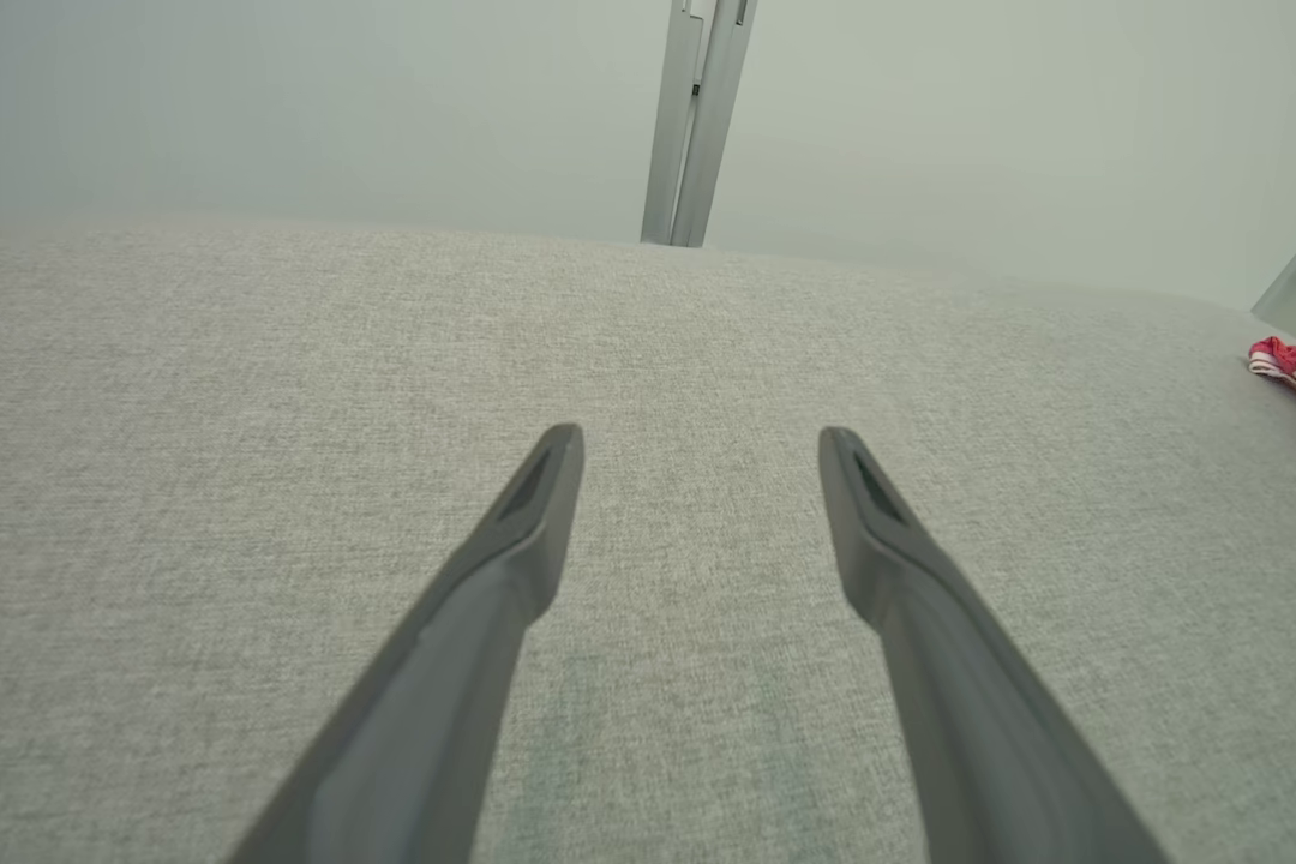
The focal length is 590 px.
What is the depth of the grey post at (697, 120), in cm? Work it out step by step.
Physical span ~ 7.6 cm
Edge pixels: (656, 115), (729, 125)
Span in pixels = sqrt((729 - 656)**2 + (125 - 115)**2) = 74 px
Distance = focal length * physical span / span in pixels = 590 * 7.6 / 74 = 60.6 cm
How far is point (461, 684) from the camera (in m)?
0.063
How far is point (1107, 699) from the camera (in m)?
0.160
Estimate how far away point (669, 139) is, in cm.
60.4
